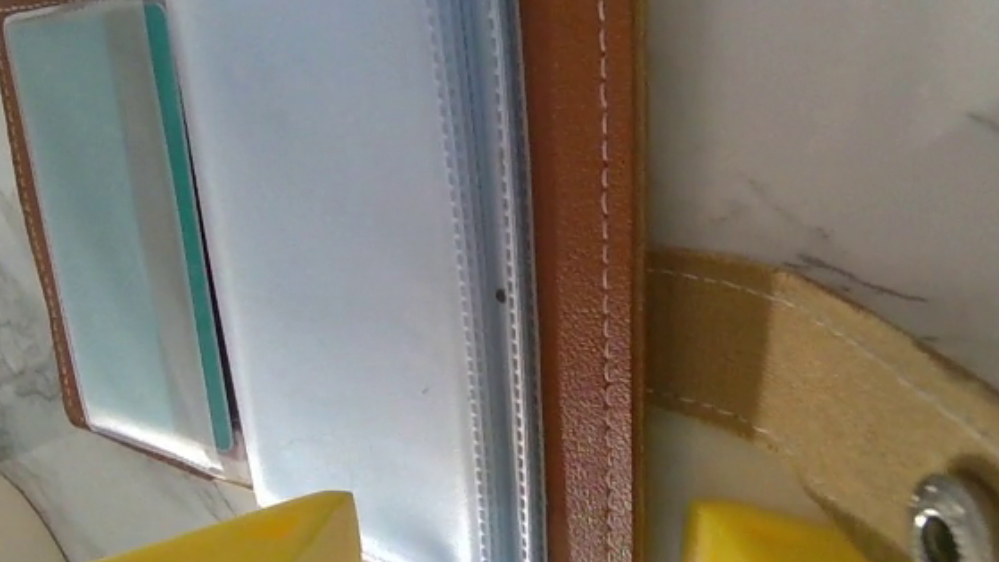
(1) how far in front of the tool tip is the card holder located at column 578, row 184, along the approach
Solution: 0.6 centimetres
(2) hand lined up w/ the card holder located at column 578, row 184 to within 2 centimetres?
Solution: nope
